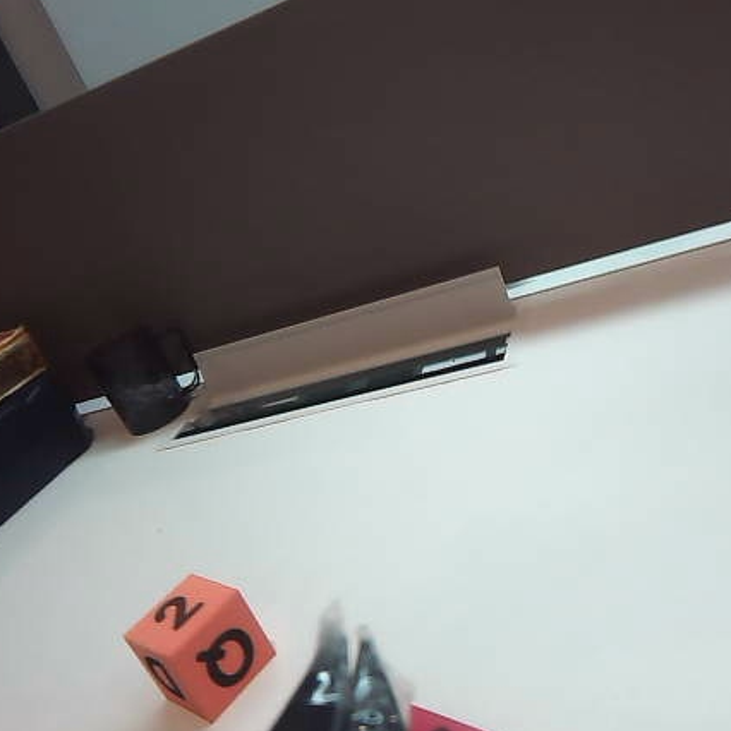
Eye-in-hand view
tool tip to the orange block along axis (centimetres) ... 21.7
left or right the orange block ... left
